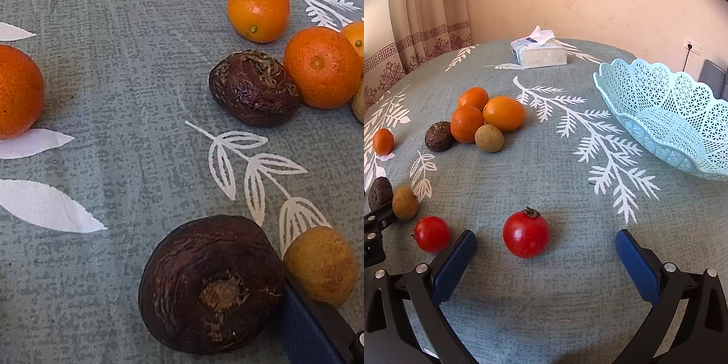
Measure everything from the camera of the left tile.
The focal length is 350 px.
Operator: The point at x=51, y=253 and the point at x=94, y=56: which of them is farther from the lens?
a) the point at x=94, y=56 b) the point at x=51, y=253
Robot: a
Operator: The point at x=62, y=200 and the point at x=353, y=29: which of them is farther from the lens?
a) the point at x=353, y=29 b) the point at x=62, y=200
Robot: a
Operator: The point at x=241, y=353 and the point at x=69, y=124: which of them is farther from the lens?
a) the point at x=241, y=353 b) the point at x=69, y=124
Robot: b
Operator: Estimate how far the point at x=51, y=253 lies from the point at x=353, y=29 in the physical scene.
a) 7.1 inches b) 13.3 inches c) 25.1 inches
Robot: a
